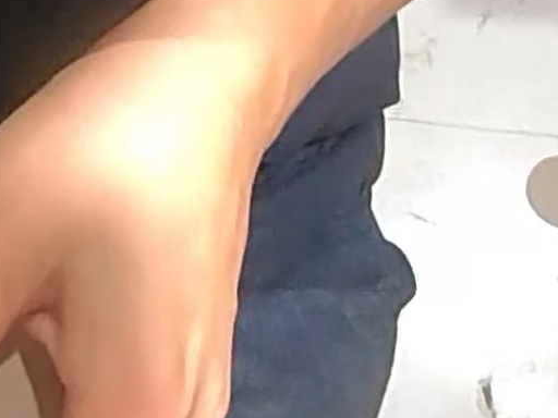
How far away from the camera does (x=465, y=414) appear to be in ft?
3.092

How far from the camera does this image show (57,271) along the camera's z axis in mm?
170

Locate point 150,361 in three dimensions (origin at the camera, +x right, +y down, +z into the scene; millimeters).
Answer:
(-25, 30, 168)

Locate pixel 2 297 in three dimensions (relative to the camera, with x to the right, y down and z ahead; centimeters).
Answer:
(-5.5, 1.8, 17.0)

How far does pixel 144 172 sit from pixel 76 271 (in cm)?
2.6

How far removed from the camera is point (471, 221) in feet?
3.378

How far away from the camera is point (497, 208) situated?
1.038m

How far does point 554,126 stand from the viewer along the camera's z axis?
1.098 metres

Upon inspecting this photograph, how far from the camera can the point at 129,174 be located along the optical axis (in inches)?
7.10

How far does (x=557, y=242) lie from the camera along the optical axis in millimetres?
1027

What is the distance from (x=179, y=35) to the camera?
20.2cm

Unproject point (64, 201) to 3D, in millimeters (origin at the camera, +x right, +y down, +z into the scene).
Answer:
(-43, -1, 175)

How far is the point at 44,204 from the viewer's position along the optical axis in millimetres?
175
